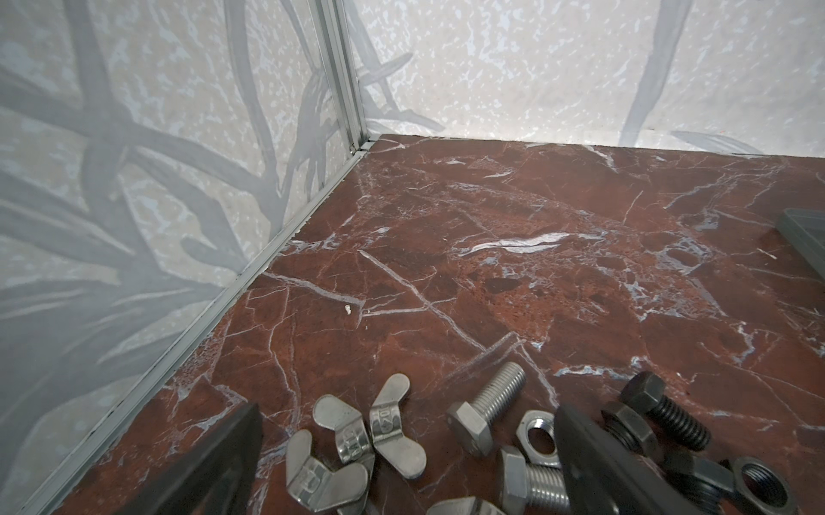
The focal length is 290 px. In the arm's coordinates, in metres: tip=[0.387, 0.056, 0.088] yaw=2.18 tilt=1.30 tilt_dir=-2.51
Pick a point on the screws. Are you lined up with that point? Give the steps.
Screws: at (489, 413)
Going straight down, the gripper lands at: (424, 485)
Offset right in the image ≈ 0.036 m
Offset up in the image ≈ 0.024 m
Image right, in the arm's axes = (cos(yaw), sin(yaw)) = (cos(2.18), sin(2.18)) = (-0.572, 0.820)
Image up, in the arm's axes = (-sin(yaw), cos(yaw)) = (-0.820, -0.572)
Move = offset right × image right + offset up × image up = 0.036 × (-0.572, 0.820) + 0.024 × (-0.820, -0.572) = (-0.040, 0.016) m
Goal = tip + move = (0.387, 0.056) + (-0.040, 0.016) = (0.347, 0.072) m
Distance to move = √((-0.040)² + 0.016²) = 0.043 m
Lined up (within 0.02 m)? 0.043 ≥ 0.02, so no
